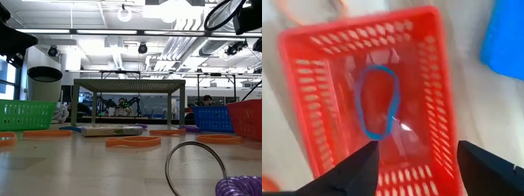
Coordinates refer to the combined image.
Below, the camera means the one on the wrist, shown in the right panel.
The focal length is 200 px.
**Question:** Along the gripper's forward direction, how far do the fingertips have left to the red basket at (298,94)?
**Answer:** The red basket at (298,94): 4.5 cm.

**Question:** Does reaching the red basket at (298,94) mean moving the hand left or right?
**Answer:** It's left for the red basket at (298,94).

